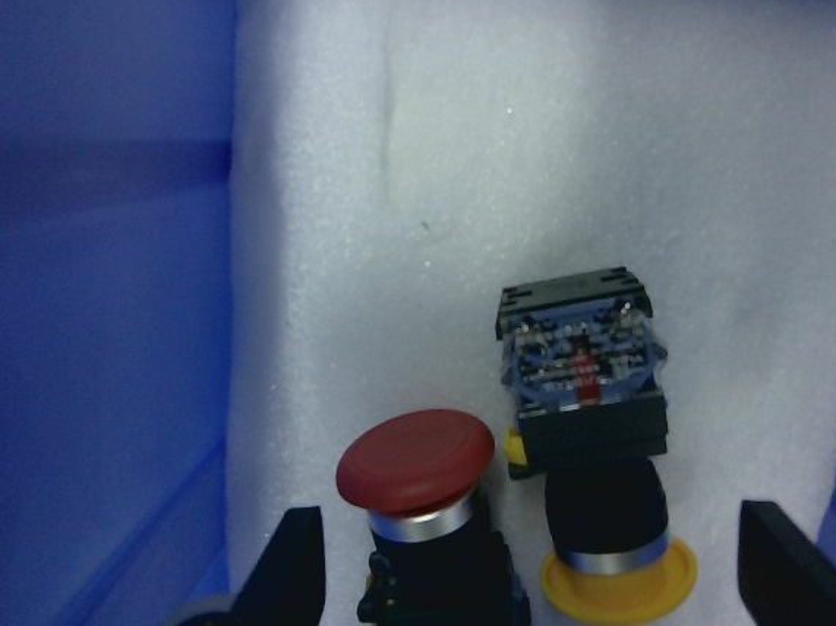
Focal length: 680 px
Of the two objects the glossy blue plastic bin at (119, 12) and the red button, the farther one from the fingertips is the glossy blue plastic bin.
Vertical direction of the foam from the red button in the frame: up
To place the glossy blue plastic bin at (119, 12) at the foam, the robot would have to move it horizontally to the right in the image.
